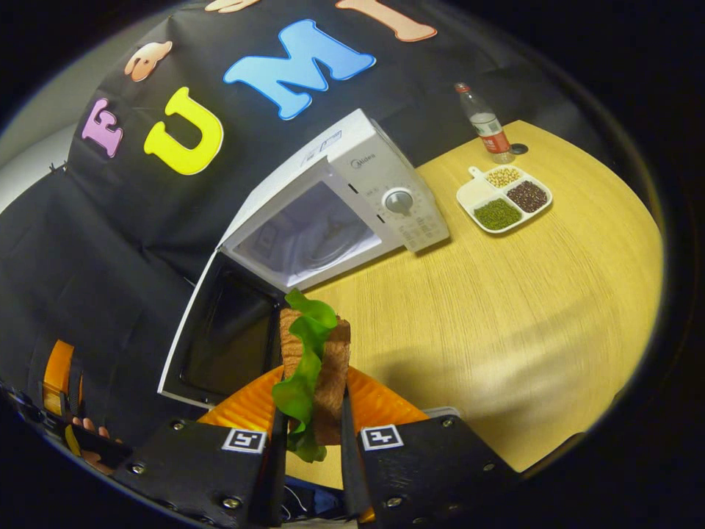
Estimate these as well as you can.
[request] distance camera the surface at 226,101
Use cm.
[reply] 43.4 cm or so.
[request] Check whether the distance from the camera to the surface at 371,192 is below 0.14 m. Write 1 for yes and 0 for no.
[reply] 0
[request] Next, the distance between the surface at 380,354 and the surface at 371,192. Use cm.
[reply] Roughly 27.6 cm in a straight line.
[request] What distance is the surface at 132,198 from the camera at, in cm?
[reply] 60.5 cm, roughly.
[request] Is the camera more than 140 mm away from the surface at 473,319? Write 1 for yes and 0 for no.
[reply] 1
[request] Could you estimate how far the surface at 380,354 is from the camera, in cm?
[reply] About 34.2 cm.
